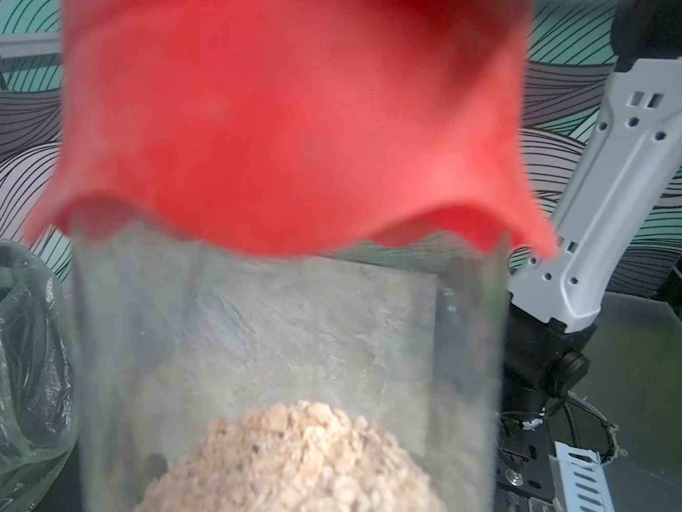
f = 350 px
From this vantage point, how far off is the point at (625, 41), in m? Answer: 0.295 meters
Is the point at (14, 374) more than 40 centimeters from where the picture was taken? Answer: no
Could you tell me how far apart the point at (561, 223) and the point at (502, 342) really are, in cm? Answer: 12.9 centimeters
